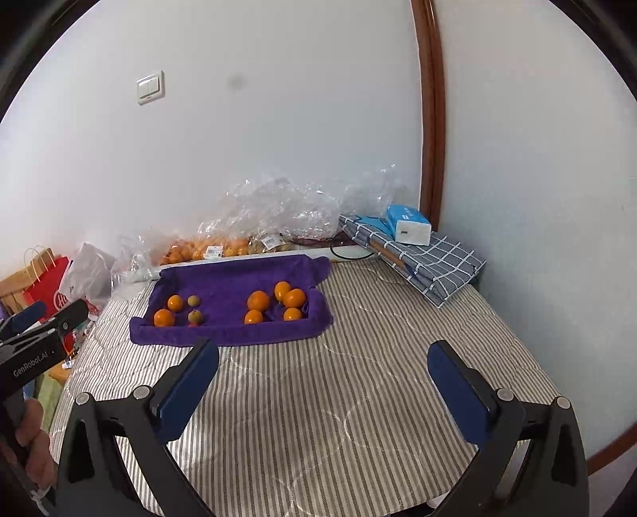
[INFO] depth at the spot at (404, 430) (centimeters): 24.1
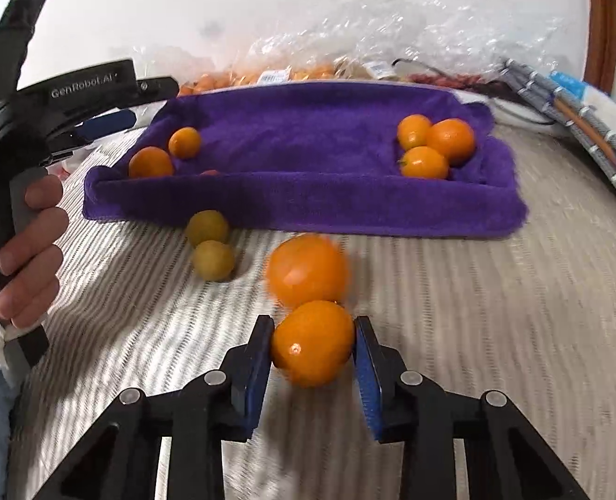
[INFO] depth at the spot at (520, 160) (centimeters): 22.7
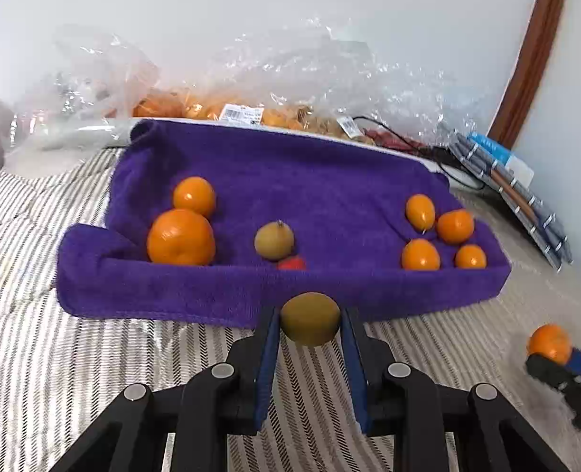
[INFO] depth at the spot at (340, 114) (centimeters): 39.2
